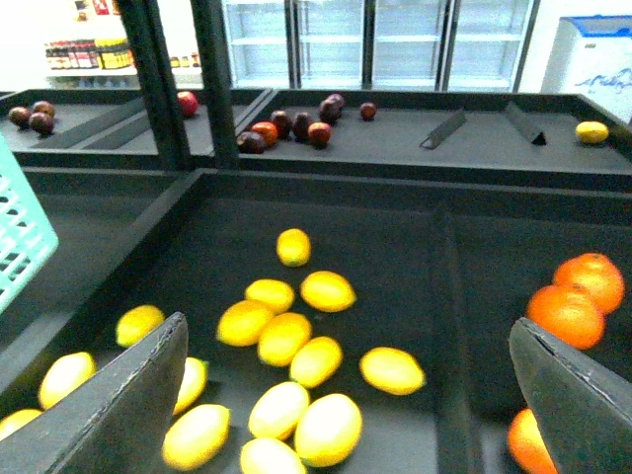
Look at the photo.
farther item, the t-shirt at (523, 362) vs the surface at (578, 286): No t-shirt visible.
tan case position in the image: Tan case not visible.
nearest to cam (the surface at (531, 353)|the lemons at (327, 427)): The surface at (531, 353).
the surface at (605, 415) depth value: 7.1 cm.
